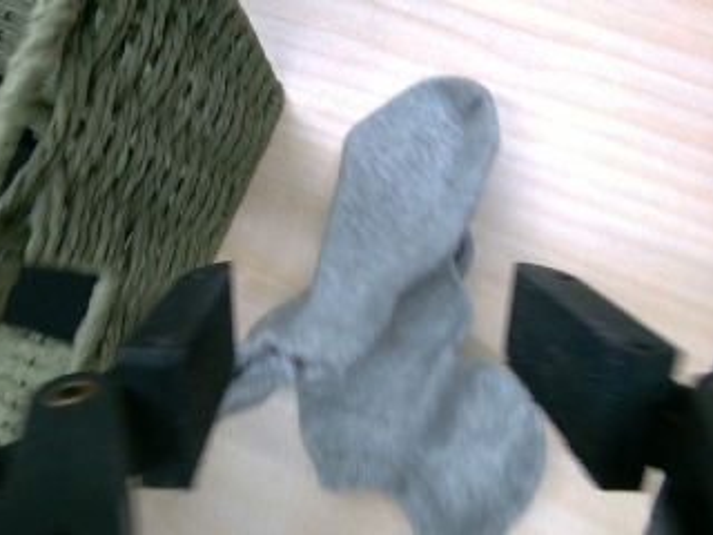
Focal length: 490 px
Locate the counter with one point. Don't guess: give None if it isn't shown.

(613,143)

Estimate how far from the lens the crumpled grey cotton sock at (408,324) is. Don't guess: give None if it isn't shown.

About 7.4 inches.

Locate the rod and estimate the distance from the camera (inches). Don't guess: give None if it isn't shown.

None

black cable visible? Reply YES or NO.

NO.

What's the distance from my viewpoint to the woven green basket at (148,143)? Don't guess: give None if it isn't shown.

Somewhere near 4.9 inches.

I want to know how far the spot at pixel (424,417) is from the camera.

Looks like 7.2 inches.

